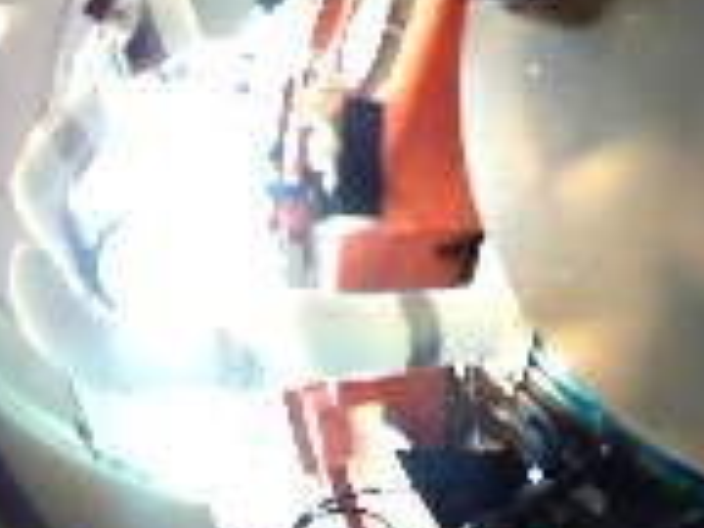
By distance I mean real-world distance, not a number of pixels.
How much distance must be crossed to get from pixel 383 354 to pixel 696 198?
34.6cm

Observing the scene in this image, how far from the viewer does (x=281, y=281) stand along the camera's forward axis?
5.002 m

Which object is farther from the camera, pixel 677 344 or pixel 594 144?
pixel 594 144

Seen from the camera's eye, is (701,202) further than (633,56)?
No

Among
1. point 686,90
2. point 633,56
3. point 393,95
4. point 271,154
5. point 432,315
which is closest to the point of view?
point 686,90

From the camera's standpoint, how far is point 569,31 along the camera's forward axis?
0.258 metres

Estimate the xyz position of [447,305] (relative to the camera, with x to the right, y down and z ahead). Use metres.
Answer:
(0.111, 0.053, 0.469)

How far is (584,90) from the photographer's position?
252 mm

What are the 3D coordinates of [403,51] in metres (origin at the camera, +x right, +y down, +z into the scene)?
(0.109, -0.615, 1.003)

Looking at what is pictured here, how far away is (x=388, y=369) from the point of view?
445mm

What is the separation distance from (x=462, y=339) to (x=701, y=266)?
0.306m

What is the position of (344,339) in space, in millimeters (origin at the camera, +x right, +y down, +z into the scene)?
(-10, 77, 418)

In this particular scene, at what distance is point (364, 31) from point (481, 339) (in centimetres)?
204.5

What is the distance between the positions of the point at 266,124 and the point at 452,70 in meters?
4.366

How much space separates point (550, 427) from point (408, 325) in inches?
9.30

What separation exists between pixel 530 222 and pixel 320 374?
0.267m

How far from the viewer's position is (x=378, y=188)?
1.128 m

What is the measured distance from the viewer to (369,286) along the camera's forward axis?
175.2 cm

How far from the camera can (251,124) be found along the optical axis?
190.57 inches

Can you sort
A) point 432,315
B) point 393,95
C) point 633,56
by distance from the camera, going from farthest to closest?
point 393,95, point 432,315, point 633,56

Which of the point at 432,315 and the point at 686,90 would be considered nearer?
the point at 686,90

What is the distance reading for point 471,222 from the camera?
4.320 ft

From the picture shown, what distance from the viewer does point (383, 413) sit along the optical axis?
197.5 cm
